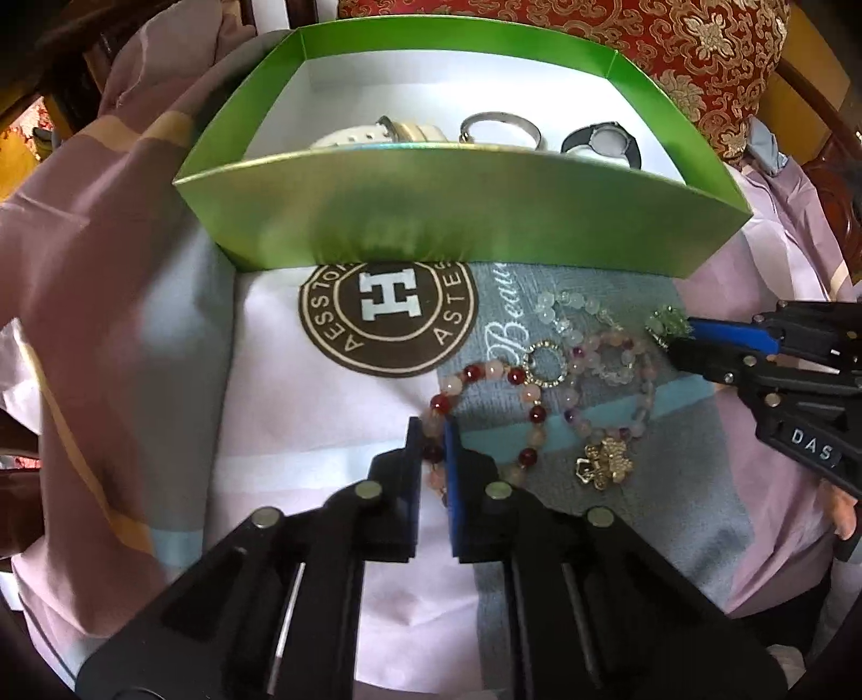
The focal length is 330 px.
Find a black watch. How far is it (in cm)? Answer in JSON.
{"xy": [609, 139], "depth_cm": 18.5}
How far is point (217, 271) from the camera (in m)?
0.132
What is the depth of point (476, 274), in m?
0.159
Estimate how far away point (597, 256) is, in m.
0.152
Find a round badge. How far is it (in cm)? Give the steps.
Pixel: (384, 319)
Endpoints: (302, 320), (475, 319)
Span in pixels = sqrt((475 - 302)^2 + (320 - 319)^2) = 173 px
Real span ≈ 7.8 cm
Depth = focal length * real span / span in pixels = 330 * 7.8 / 173 = 14.9 cm
